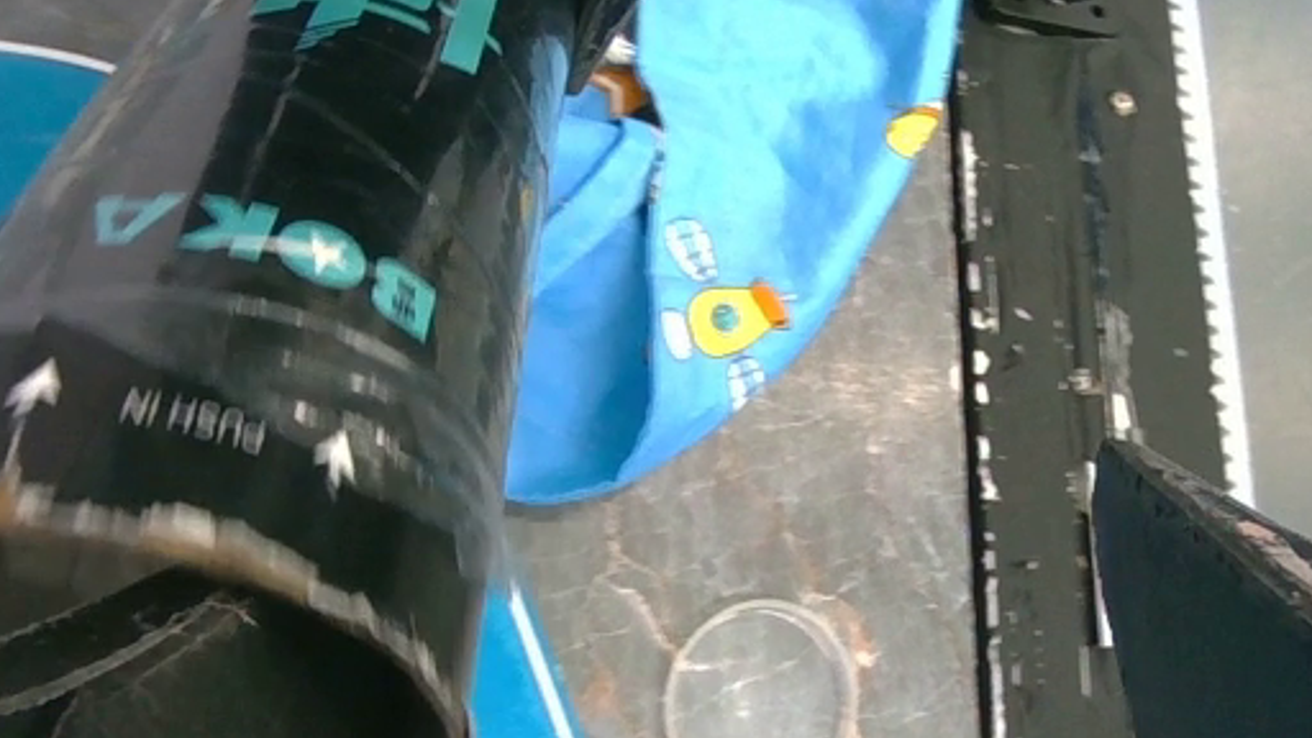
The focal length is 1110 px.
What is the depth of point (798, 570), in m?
0.381
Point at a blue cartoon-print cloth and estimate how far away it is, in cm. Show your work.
Position in the image: (721, 211)
Edge pixels: (642, 78), (881, 219)
Apparent size = √((881 - 642)² + (219 - 78)²) = 277 px
True size ≈ 9.4 cm
Distance = focal length × true size / apparent size = 1110 × 9.4 / 277 = 37.7 cm
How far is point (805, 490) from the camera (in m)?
0.389
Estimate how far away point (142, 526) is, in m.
0.092
